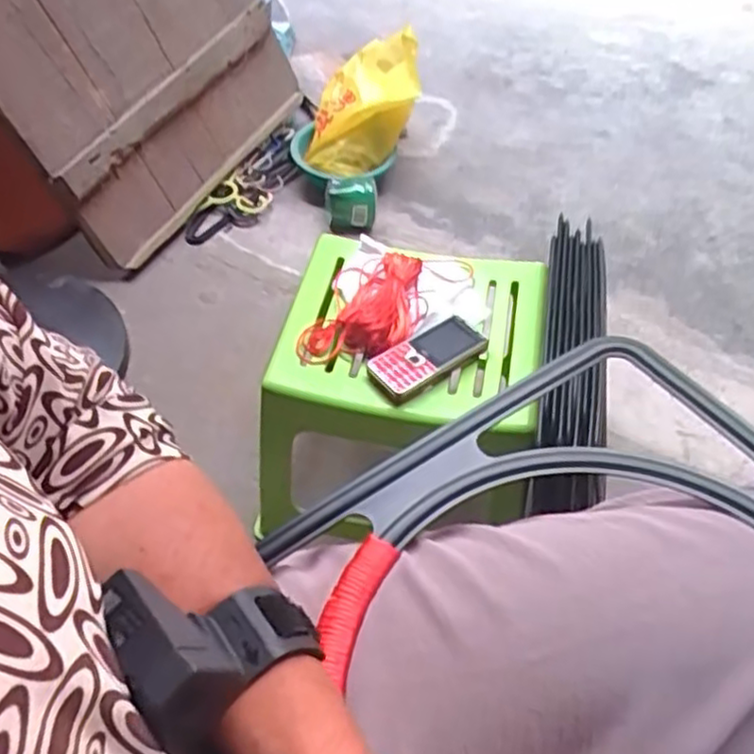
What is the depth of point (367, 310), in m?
0.797
